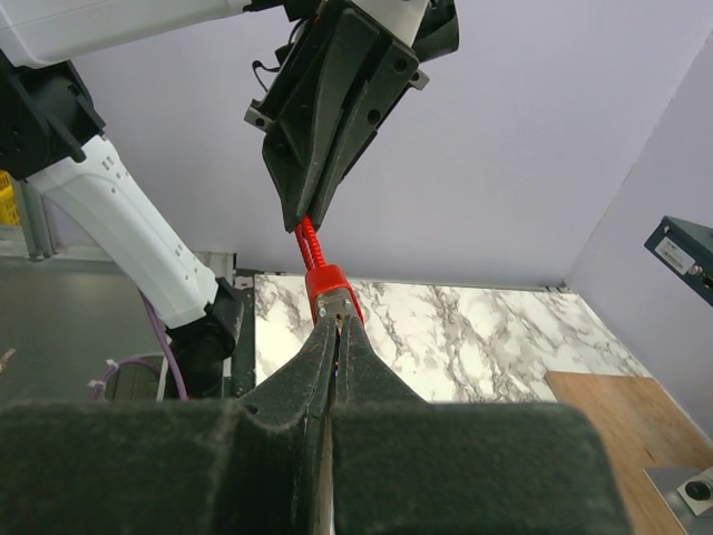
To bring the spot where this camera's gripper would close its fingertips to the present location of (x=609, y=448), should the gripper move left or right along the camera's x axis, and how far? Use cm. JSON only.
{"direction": "right", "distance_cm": 36.5}

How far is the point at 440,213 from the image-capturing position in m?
0.842

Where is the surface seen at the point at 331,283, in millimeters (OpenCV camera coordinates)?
(-12, 6, 183)

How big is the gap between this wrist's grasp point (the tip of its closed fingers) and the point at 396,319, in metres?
0.622

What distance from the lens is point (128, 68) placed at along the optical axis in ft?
1.950

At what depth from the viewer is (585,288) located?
0.967 meters

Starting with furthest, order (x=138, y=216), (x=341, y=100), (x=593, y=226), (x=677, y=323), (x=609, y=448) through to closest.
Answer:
(x=593, y=226)
(x=677, y=323)
(x=609, y=448)
(x=138, y=216)
(x=341, y=100)

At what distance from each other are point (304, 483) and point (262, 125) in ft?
0.862

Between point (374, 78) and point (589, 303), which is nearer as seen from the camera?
point (374, 78)

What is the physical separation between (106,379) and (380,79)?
49.6 cm

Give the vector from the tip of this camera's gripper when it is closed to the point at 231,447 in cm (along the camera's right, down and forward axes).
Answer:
(-0.4, -0.5, -11.3)

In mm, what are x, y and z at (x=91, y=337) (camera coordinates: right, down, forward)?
(-362, 91, 585)

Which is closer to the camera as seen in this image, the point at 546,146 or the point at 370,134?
the point at 370,134

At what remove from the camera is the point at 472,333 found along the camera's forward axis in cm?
77.7

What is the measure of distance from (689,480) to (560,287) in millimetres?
513

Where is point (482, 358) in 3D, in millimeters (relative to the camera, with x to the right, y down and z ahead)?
(207, 148, 731)

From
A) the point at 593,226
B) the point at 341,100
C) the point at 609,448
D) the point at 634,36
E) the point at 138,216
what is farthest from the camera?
the point at 593,226

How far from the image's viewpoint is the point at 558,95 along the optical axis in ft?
2.438

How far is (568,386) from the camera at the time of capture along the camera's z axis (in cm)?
70.7

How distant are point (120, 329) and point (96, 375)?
8.1 cm

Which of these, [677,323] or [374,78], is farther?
[677,323]

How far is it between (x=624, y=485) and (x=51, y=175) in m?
0.742

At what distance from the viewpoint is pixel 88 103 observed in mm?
376

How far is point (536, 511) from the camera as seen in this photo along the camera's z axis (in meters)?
0.029

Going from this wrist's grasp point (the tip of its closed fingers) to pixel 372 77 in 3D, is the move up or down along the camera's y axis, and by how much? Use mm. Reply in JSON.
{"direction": "up", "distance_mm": 128}

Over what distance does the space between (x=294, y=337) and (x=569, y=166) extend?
2.005 ft

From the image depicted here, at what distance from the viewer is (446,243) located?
0.889 metres
